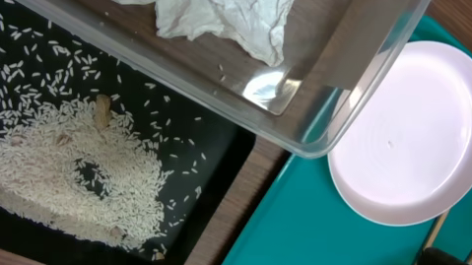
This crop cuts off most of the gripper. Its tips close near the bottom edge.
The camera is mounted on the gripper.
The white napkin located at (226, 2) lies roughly 22.7 cm from the fingertips.
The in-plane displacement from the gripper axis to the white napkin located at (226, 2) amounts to 3.2 cm left and 6.4 cm up.
